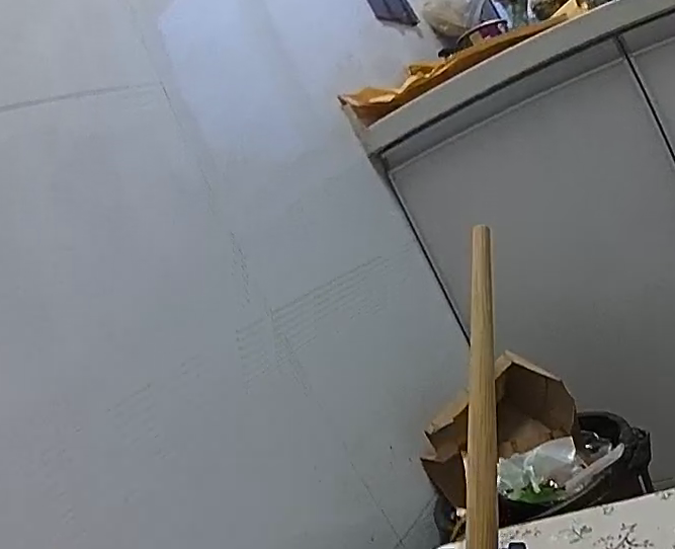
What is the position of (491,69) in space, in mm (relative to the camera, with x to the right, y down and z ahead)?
(195, -290, 816)

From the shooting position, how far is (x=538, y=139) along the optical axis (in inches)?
32.42

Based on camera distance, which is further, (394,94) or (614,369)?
(394,94)

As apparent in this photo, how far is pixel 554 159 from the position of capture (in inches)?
32.29

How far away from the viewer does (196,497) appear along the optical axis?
0.52m

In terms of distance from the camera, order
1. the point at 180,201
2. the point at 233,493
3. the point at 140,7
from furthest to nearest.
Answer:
1. the point at 140,7
2. the point at 180,201
3. the point at 233,493

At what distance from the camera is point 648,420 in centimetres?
82.5

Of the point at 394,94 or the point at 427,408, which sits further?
the point at 394,94

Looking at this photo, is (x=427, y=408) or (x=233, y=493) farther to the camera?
(x=427, y=408)

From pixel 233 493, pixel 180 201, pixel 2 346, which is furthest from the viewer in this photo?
pixel 180 201

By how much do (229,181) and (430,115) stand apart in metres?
0.33

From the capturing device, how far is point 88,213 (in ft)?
1.82

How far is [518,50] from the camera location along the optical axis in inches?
31.06

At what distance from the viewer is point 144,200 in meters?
0.61

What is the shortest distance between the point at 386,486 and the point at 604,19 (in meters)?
0.65

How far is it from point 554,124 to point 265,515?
0.62m

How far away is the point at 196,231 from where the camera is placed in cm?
64.5

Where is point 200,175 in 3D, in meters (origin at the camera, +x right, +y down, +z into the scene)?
(-0.153, -0.112, 0.679)

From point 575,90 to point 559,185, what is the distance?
0.451 feet

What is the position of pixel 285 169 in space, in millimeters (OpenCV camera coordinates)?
(-69, -134, 793)

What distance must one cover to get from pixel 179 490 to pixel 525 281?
58.6 cm

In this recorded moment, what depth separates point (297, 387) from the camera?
66.3 centimetres

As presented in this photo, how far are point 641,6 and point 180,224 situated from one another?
60.9 cm
